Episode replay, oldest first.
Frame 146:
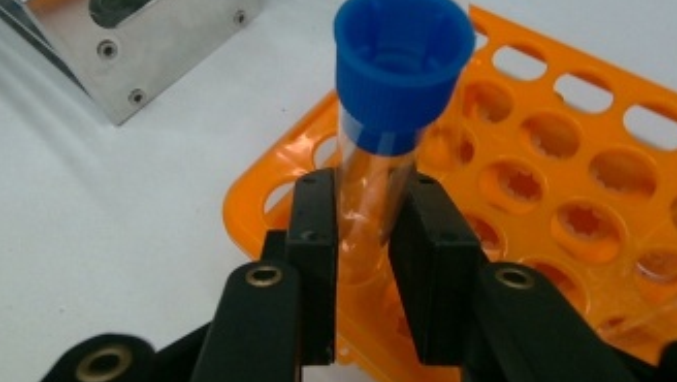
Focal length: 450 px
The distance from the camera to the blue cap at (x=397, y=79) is 50 mm.
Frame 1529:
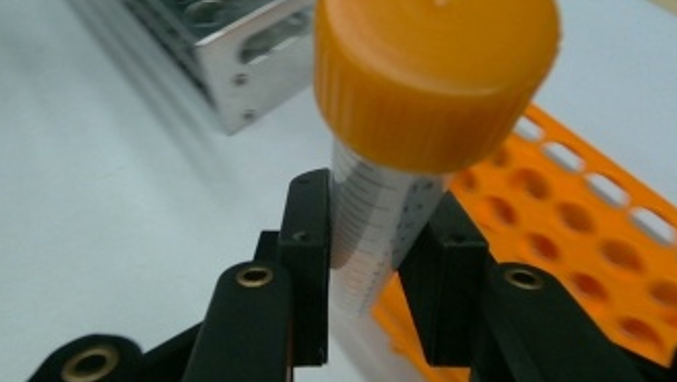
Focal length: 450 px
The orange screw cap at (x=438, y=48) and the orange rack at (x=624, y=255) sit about 183 mm from each other.
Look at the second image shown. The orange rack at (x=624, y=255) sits 187 mm from the camera.
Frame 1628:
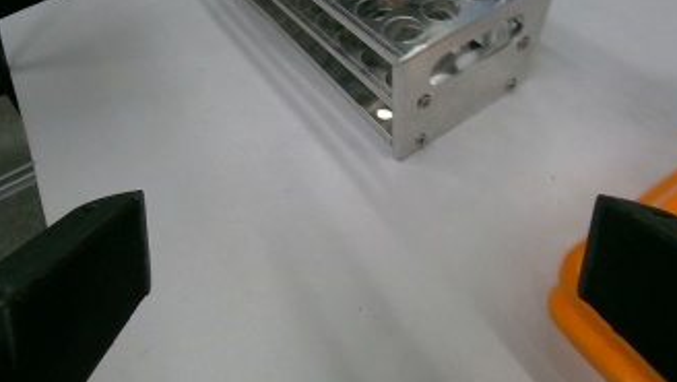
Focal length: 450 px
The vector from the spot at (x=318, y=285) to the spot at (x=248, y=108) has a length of 136 mm.
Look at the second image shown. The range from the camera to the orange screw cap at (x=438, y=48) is 43 mm.
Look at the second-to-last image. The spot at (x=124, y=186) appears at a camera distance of 256 mm.
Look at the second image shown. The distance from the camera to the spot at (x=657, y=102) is 284 mm.
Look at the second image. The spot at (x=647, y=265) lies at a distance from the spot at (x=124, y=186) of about 259 mm.
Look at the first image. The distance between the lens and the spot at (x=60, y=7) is 163 mm.
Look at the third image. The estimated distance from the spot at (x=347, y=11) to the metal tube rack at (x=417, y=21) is 37 mm.
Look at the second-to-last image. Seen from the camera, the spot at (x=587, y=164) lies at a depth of 206 mm.
